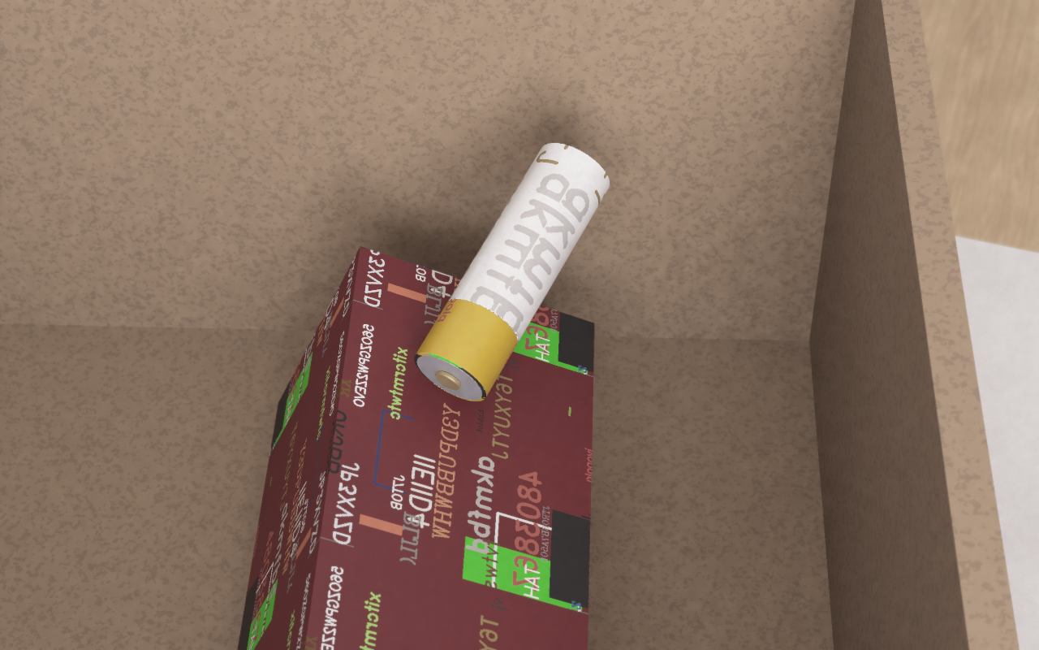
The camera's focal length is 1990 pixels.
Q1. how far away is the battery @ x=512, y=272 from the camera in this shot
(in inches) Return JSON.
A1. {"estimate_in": 20.0}

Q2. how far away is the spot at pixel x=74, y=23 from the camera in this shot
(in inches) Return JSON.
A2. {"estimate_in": 21.9}

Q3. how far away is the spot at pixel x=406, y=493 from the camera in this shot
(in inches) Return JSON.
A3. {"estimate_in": 19.2}

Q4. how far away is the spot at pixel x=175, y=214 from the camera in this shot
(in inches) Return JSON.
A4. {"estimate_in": 23.9}

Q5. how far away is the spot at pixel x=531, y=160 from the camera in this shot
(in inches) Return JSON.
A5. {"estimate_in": 23.1}

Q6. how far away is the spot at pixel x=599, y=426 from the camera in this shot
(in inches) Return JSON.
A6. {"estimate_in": 24.2}

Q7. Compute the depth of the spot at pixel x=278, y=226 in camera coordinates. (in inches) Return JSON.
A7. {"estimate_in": 24.0}

